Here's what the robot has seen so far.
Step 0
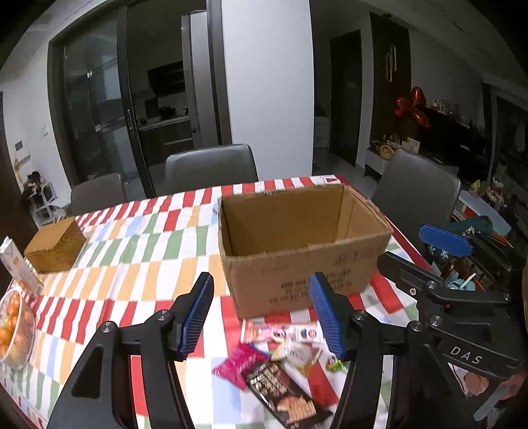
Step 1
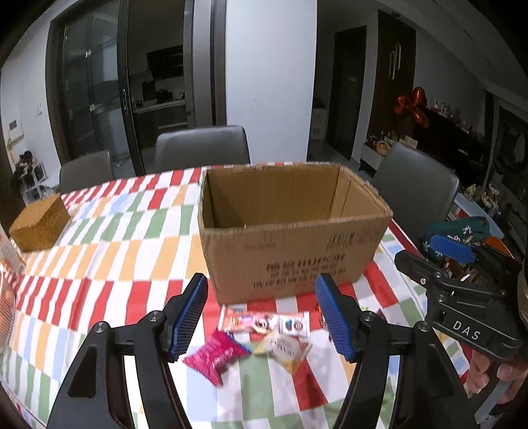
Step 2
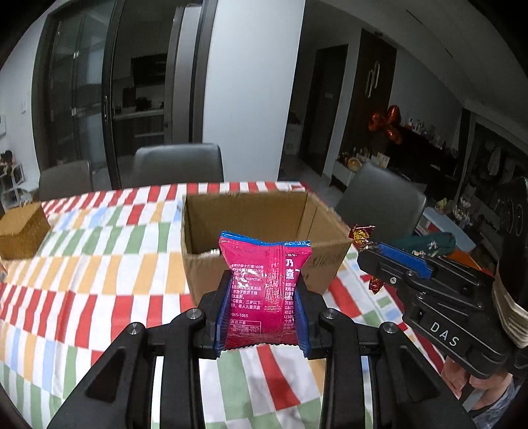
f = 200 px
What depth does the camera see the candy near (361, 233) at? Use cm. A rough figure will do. 16 centimetres.
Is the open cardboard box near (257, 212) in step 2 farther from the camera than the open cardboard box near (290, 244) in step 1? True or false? True.
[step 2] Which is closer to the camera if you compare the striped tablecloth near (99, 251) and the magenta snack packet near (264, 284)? The magenta snack packet.
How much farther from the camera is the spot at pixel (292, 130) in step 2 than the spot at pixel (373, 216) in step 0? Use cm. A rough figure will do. 308 centimetres.
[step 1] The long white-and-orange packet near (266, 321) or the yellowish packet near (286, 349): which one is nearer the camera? The yellowish packet.
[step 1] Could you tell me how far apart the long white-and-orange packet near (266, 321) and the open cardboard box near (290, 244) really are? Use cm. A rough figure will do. 13 centimetres.
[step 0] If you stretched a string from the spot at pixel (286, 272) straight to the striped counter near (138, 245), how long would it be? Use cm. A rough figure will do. 43 centimetres.
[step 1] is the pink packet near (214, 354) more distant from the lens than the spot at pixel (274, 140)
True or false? False.
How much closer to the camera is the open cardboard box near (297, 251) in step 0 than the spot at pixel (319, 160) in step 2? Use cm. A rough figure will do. 277 centimetres.
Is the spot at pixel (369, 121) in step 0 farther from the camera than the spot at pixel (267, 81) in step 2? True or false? True.
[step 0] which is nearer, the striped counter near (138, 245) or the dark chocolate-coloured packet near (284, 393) The dark chocolate-coloured packet.
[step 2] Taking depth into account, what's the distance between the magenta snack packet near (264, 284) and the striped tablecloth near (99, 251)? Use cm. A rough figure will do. 47 centimetres.
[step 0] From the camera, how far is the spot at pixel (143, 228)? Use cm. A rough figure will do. 53 centimetres.
